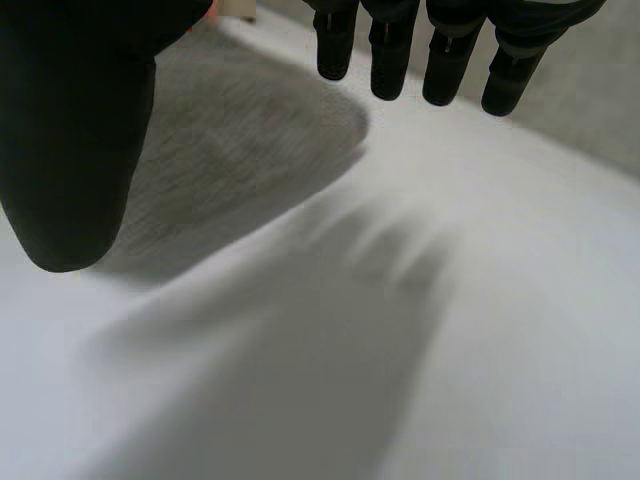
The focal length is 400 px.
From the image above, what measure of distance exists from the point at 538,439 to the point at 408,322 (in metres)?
0.067

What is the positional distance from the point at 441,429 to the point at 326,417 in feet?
0.147

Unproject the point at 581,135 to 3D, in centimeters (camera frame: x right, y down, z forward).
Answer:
(37.9, -14.5, 55.9)

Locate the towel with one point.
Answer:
(231, 141)

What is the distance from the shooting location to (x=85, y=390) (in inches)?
4.97

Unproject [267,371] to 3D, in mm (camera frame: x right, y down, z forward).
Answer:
(-18, 50, 146)

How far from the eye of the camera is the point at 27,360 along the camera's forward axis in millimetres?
131

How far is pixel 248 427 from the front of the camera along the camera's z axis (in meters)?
0.128

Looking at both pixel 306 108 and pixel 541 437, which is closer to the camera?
pixel 541 437

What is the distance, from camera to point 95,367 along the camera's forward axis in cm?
13.2

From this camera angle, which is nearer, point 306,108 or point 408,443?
point 408,443

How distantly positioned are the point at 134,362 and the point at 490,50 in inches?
24.95

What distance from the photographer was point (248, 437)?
0.126 m

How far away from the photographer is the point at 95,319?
146 millimetres

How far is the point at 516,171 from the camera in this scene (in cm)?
40.4

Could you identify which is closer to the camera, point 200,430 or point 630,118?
point 200,430

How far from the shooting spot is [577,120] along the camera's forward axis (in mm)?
554

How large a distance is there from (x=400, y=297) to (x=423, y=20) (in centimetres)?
56.9
